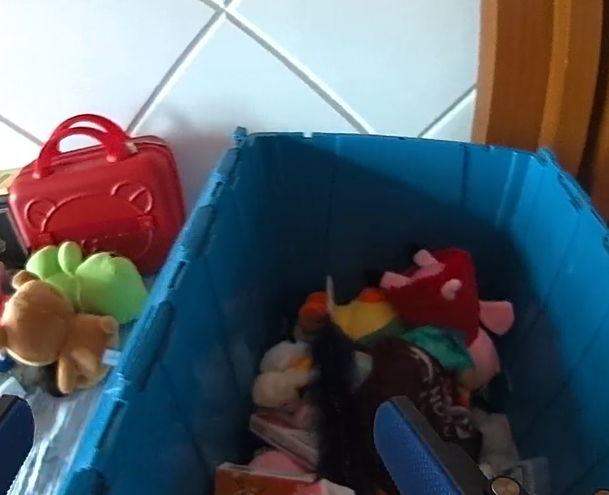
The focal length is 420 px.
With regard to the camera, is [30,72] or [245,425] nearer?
[245,425]

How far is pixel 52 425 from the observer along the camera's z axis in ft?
1.506

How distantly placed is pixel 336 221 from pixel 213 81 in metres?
0.354

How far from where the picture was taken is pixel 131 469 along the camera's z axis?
0.191 m

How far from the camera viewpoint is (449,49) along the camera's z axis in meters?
0.690

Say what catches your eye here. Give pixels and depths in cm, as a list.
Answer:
- red plush [443,289]: 44.6 cm

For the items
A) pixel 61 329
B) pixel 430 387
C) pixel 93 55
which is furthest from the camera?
pixel 93 55

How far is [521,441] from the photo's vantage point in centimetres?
40.6

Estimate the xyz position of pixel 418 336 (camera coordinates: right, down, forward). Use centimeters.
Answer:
(13.3, 9.7, 45.6)

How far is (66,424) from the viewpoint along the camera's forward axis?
1.516ft

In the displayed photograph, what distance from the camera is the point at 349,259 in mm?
588

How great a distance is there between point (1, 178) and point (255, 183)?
0.593 metres

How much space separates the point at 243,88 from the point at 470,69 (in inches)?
17.28

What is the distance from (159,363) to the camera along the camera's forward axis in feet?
0.779

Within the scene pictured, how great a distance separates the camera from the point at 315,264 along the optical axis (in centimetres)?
59.8

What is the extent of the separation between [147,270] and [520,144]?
0.725 metres

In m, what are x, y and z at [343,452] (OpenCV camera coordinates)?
(0.042, 0.177, 0.336)

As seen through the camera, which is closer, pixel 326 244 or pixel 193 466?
pixel 193 466
